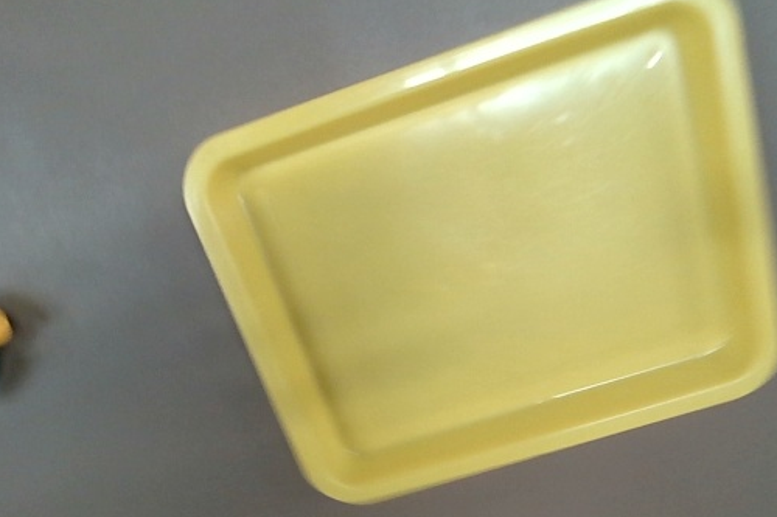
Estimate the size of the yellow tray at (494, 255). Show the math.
Real size ≈ 33.5 cm
Edge pixels: (250, 347), (759, 165)
Size in the image = √((759 - 250)² + (347 - 165)²) = 541 px
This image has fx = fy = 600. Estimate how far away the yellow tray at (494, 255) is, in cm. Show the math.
Distance = focal length · real size / size in the image = 600 · 33.5 / 541 = 37.2 cm
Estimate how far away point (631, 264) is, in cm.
39.9
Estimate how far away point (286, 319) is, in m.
0.414
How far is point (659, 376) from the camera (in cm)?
41.9
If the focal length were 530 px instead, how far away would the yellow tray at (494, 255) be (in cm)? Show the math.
Distance = focal length · real size / size in the image = 530 · 33.5 / 541 = 32.8 cm
